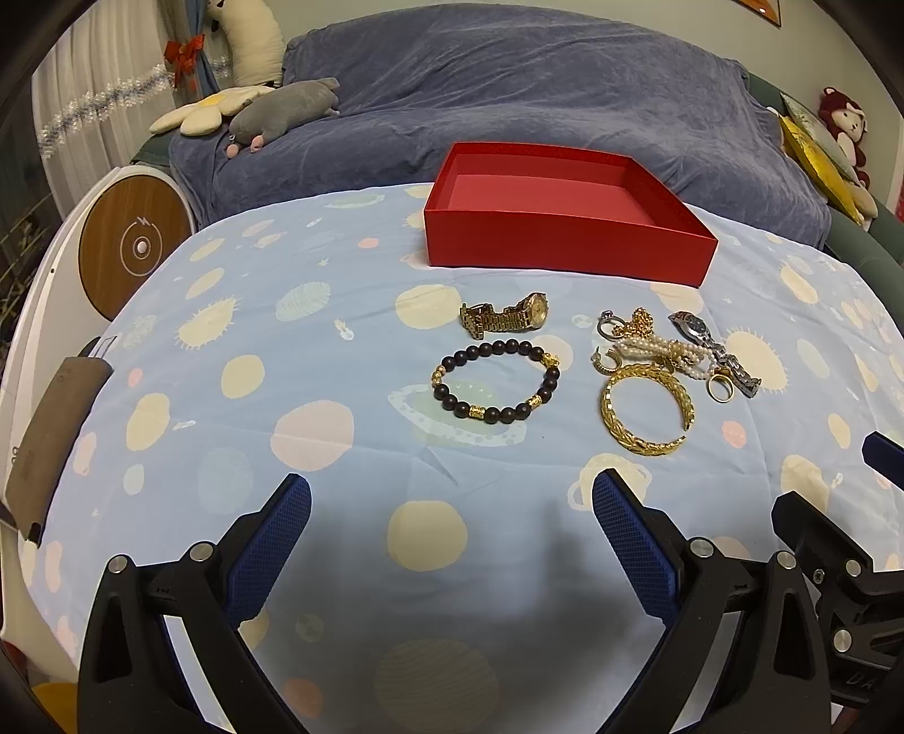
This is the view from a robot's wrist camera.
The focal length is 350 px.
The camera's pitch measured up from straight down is 41 deg.
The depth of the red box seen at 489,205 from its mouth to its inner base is 0.047 meters.
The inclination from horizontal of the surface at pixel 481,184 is 2 deg.
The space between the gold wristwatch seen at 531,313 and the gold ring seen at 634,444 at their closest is 0.056 meters.
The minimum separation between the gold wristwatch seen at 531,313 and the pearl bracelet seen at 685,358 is 0.048 meters.
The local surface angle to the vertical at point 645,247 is 0 deg.
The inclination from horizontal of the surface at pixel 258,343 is 0 deg.
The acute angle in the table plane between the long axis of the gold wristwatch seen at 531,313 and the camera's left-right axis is 0 deg.
